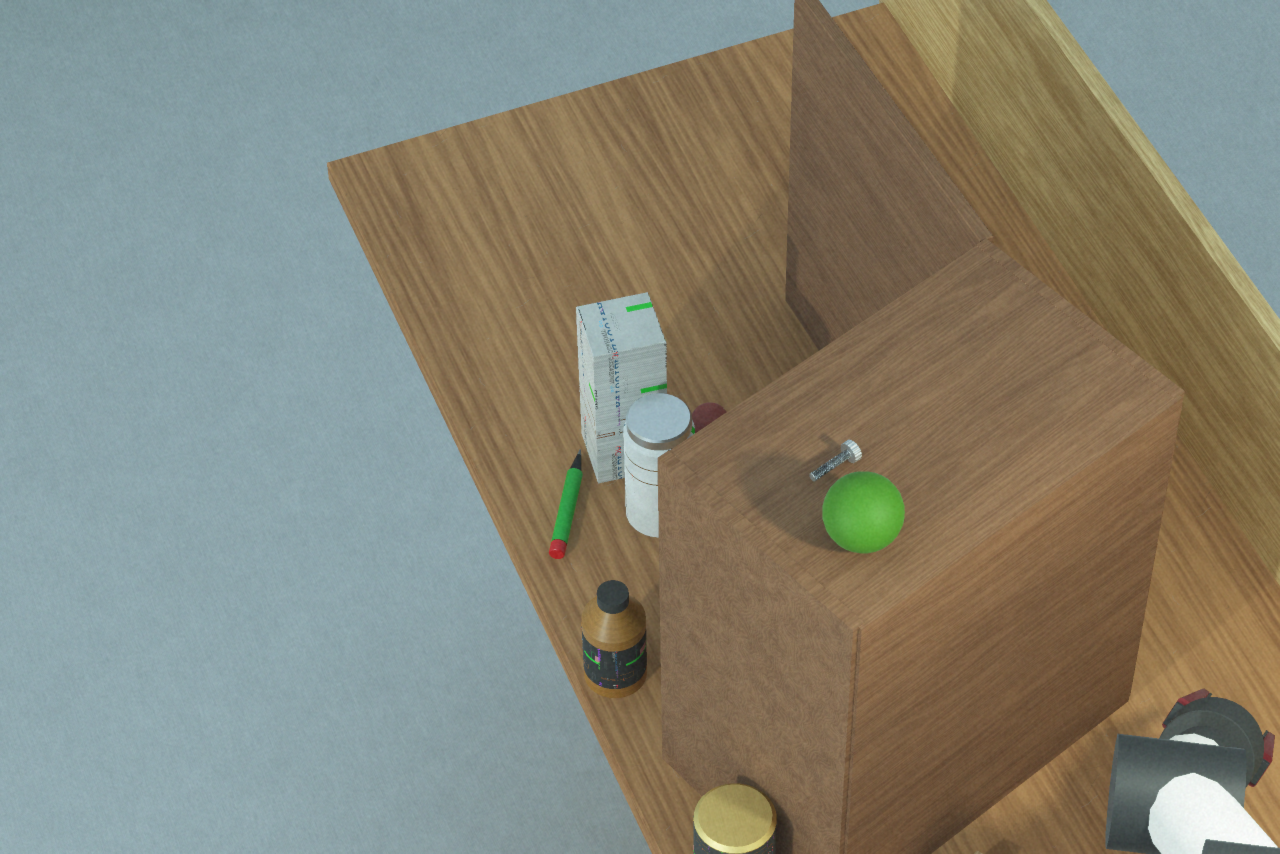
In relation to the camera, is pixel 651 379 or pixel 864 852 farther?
pixel 651 379

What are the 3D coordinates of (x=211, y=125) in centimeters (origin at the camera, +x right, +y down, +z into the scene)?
(-62.8, -44.2, 459.5)

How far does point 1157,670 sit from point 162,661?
57.31 inches

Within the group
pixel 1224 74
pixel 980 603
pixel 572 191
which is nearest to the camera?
pixel 980 603

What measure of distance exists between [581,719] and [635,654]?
3.112 feet

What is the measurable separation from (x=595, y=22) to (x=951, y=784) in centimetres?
215.2

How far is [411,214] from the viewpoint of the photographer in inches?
134.94

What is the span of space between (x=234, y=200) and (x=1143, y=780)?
2314mm

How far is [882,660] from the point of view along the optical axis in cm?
256.3

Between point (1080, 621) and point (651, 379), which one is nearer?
point (1080, 621)

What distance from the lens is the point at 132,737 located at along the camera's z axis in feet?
12.759

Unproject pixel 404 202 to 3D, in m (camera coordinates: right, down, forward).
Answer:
(-0.259, -0.246, 3.440)

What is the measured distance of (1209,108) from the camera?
4587 millimetres

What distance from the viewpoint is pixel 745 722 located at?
2761 mm

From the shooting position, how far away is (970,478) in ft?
8.535

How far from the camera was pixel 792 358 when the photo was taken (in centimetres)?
328.3

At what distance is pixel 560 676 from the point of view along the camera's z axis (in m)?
3.940
